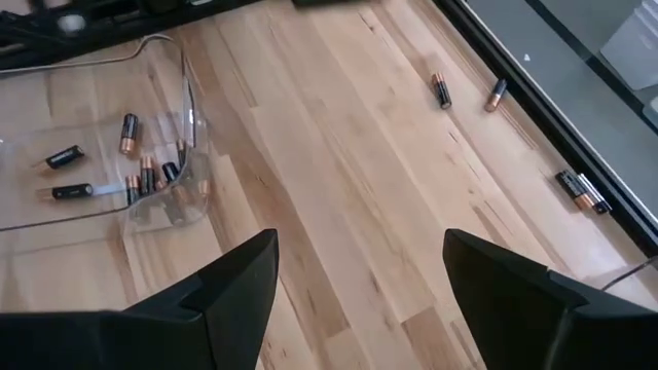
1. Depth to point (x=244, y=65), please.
44.2 cm or so.
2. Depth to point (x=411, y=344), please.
31.8 cm or so.
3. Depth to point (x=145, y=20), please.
44.4 cm or so.
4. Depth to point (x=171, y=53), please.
44.5 cm or so.
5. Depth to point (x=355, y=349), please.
31.4 cm or so.
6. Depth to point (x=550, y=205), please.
37.9 cm or so.
